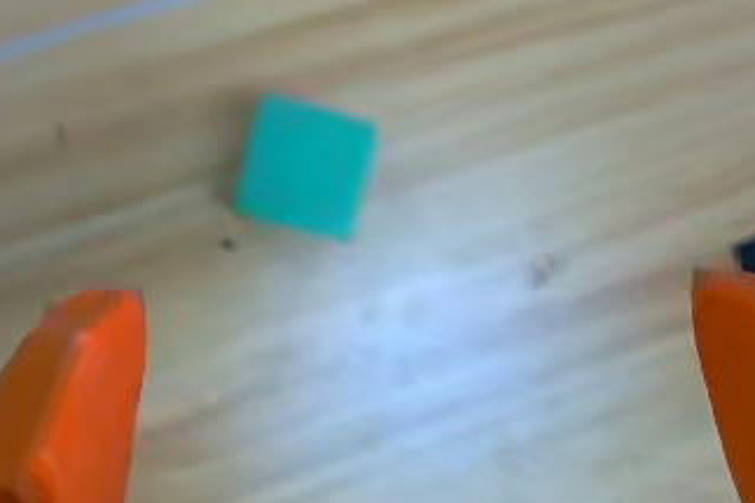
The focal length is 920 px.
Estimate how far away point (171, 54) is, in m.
0.329
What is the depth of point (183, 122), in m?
0.332
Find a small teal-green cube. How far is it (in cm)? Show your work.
Position in the image: (307, 169)
Edge pixels: (249, 152), (367, 181)
Apparent size = √((367 − 249)² + (181 − 152)²) = 122 px
True size ≈ 3.9 cm
Distance = focal length × true size / apparent size = 920 × 3.9 / 122 = 29.4 cm
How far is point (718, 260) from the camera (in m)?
0.367
